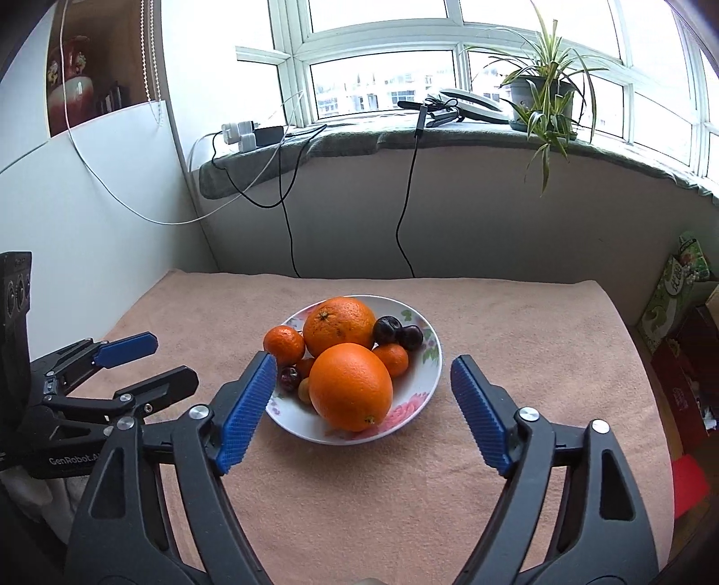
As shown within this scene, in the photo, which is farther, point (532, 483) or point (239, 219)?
point (239, 219)

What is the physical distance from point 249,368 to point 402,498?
161mm

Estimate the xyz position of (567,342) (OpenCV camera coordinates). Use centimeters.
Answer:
(23.8, 6.7, 24.9)

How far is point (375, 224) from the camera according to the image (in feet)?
1.63

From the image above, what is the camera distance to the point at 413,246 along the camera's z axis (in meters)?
0.50

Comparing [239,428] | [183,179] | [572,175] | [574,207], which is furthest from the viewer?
[183,179]

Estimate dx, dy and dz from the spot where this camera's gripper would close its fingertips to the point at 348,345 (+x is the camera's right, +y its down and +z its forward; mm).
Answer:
(-12, 13, 88)

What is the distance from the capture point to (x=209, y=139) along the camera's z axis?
556mm

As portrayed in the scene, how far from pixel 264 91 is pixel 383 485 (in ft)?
3.93

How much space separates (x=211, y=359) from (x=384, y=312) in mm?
226

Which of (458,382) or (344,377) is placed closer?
(458,382)

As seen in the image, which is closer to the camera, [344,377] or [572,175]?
[344,377]

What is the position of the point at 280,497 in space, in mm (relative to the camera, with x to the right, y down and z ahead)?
(-66, 173, 168)

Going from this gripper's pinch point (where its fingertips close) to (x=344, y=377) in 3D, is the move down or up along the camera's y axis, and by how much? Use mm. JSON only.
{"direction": "down", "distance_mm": 29}

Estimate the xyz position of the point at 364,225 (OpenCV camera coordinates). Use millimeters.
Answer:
(6, -108, 502)

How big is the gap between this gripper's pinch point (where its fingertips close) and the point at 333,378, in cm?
7.0

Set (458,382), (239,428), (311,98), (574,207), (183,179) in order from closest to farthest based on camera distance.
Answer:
(239,428) < (458,382) < (574,207) < (183,179) < (311,98)

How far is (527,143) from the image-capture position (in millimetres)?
354

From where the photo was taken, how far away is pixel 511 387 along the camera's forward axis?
226 millimetres

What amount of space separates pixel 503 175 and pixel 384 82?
0.91 meters

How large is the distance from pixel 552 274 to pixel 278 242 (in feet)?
1.91

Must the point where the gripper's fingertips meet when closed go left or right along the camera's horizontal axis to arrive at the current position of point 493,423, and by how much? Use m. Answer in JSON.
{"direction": "right", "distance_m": 0.040}

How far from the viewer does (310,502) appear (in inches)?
6.48

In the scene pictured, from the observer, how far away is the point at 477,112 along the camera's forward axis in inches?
21.06

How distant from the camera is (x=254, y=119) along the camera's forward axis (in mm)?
818

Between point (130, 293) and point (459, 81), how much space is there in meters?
1.31

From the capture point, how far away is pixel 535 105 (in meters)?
0.29
